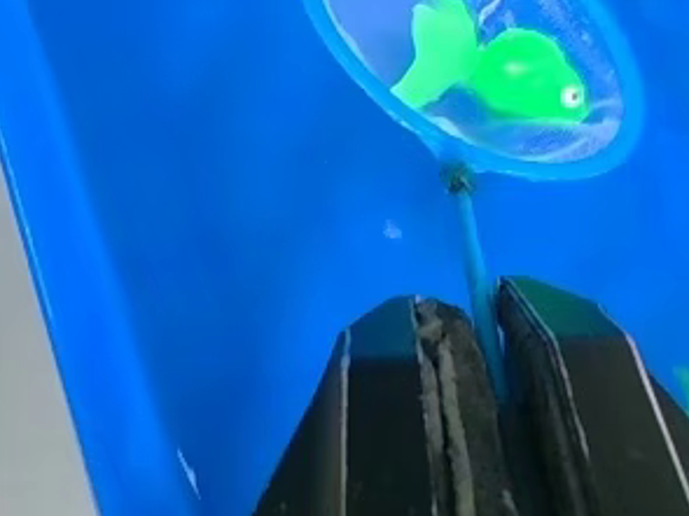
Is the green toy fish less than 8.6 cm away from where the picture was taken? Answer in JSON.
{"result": false}
